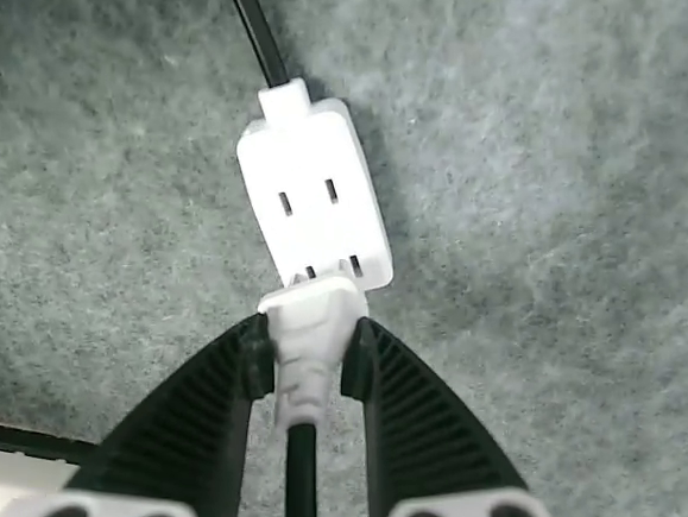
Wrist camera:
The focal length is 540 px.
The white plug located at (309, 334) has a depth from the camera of 127 mm.
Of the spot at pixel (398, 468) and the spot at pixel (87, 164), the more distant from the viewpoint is the spot at pixel (87, 164).
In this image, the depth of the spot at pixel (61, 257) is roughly 167 mm.
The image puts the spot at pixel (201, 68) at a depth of 140 mm.
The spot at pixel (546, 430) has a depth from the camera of 202 mm.
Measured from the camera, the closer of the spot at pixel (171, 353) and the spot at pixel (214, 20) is the spot at pixel (214, 20).
